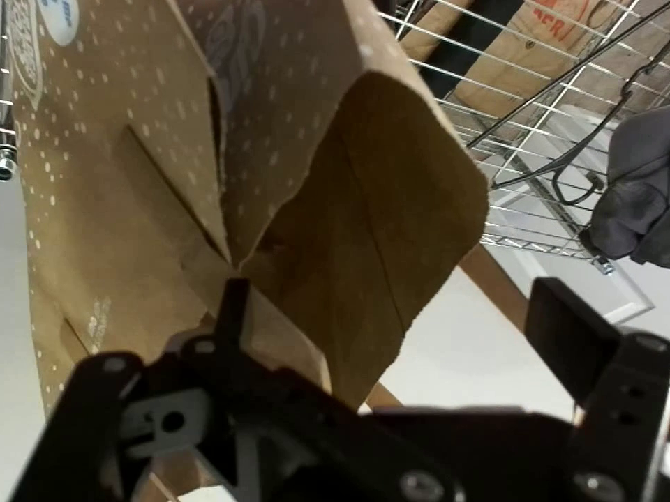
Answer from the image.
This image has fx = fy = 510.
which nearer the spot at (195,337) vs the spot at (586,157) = The spot at (195,337)
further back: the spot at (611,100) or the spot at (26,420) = The spot at (611,100)
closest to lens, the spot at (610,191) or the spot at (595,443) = The spot at (595,443)
